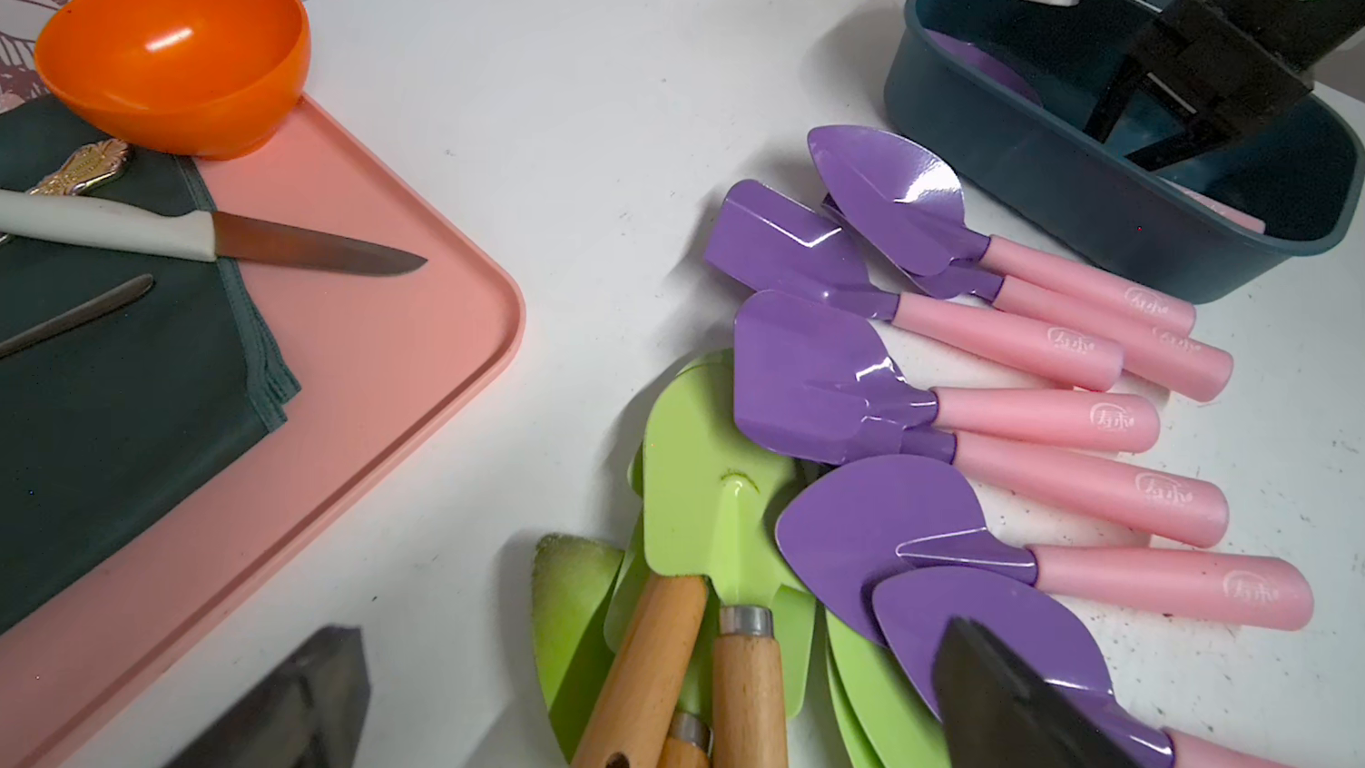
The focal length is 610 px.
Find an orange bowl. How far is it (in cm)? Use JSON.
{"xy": [175, 54], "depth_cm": 32.1}
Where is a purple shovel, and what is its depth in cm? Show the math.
Position in the image: (780, 248)
Edge pixels: (718, 218), (1096, 390)
Span in the image = sqrt((1096 - 718)**2 + (390 - 218)**2) = 415 px
Real span ~ 19.9 cm
Distance from the camera = focal length * real span / span in the image = 610 * 19.9 / 415 = 29.3 cm
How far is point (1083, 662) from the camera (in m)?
0.23
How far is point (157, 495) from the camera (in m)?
0.22
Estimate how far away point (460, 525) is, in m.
0.24
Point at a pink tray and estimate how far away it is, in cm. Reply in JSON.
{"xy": [393, 349], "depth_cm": 27.6}
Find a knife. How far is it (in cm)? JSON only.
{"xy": [200, 236], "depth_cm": 28.2}
